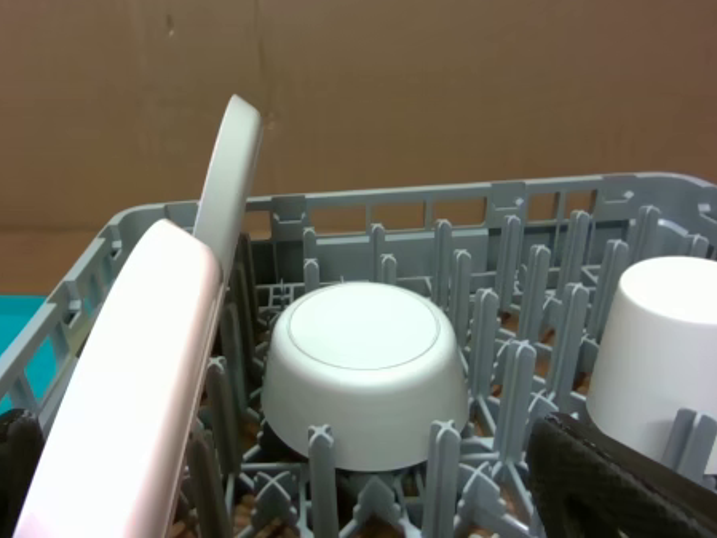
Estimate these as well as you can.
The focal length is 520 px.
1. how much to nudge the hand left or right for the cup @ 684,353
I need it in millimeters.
I'd say 177 millimeters to the right.
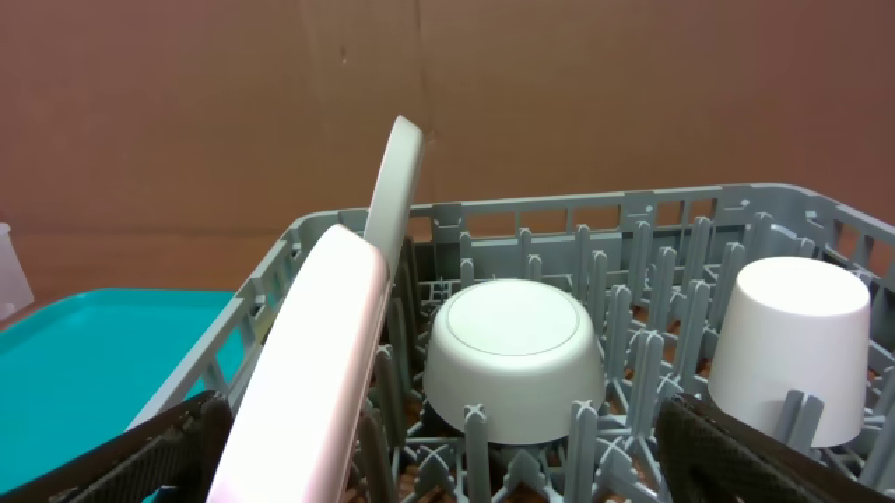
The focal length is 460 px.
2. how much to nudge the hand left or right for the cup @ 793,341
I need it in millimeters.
I'd say 177 millimeters to the right.
